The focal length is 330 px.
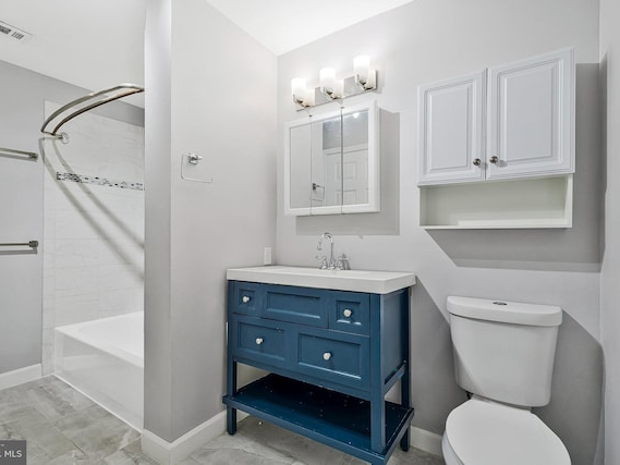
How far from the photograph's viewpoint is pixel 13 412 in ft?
6.82

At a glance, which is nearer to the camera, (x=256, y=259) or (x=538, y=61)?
(x=538, y=61)

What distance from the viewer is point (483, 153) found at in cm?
155

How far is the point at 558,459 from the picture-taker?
1.09 m

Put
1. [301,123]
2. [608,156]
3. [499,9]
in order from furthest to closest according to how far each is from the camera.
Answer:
[301,123], [499,9], [608,156]

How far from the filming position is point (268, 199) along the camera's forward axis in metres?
2.36

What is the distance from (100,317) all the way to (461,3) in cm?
352

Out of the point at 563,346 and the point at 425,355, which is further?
the point at 425,355

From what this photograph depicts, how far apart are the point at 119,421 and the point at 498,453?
2.05 m

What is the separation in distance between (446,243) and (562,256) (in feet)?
1.59

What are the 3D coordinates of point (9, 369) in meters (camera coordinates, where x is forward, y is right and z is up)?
(2.44, -2.26, -1.03)

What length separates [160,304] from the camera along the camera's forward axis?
1.72 meters

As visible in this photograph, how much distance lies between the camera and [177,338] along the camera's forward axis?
1.70m

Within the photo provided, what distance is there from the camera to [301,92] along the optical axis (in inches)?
86.2

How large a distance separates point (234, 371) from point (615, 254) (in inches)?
73.6

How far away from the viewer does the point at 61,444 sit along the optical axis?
1767mm

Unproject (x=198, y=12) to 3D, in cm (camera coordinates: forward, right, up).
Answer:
(181, -61, 120)

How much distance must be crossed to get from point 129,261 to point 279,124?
80.4 inches

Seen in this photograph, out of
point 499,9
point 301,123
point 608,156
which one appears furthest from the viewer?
point 301,123

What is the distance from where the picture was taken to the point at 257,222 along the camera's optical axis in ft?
7.43

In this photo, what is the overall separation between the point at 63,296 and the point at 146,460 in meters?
1.71

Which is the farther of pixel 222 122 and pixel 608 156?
pixel 222 122

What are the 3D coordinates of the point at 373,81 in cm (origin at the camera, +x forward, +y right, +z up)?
(198, 37, 89)
